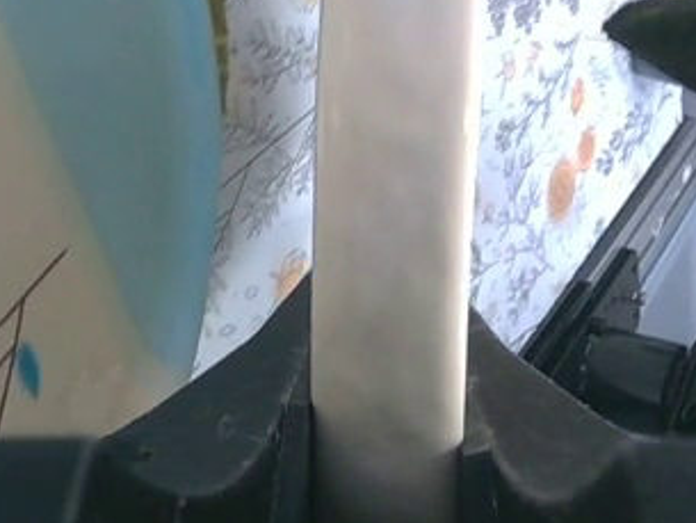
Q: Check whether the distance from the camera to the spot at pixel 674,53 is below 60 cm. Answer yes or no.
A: yes
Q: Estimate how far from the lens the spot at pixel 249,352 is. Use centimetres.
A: about 10.5 cm
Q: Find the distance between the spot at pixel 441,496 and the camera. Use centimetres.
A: about 8.5 cm
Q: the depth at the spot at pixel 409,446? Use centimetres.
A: about 8.1 cm
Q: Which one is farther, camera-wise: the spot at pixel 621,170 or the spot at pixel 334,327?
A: the spot at pixel 621,170
